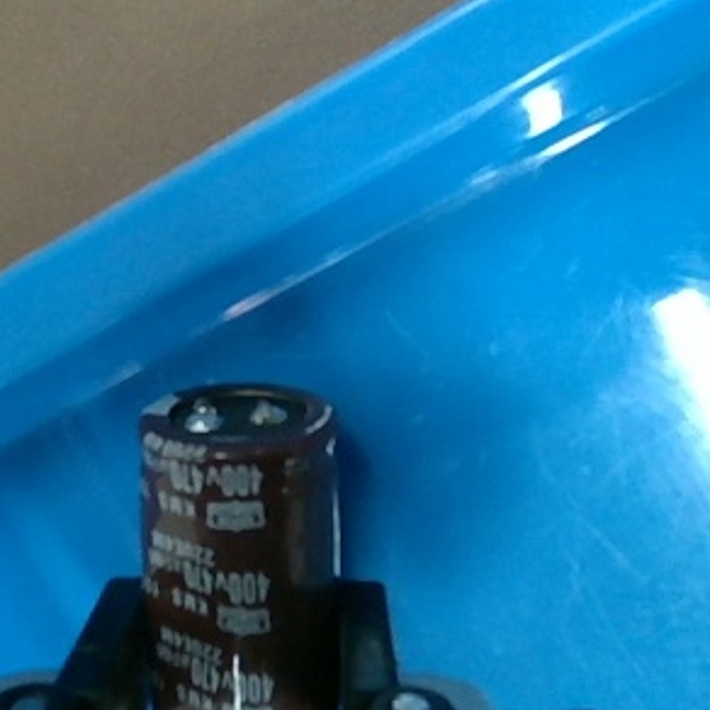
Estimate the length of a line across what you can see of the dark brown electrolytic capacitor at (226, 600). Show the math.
True size: about 2.8 cm
Endpoints: (147, 600), (334, 600)
Size in the image = 334 - 147 = 187 px
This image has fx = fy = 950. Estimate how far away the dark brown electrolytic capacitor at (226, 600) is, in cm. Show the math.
Depth = focal length * true size / size in the image = 950 * 2.8 / 187 = 14.2 cm
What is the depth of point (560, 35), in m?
0.116
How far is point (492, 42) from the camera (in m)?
0.117
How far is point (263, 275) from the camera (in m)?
0.147
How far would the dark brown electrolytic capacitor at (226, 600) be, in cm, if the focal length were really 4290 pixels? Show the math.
Depth = focal length * true size / size in the image = 4290 * 2.8 / 187 = 64.2 cm
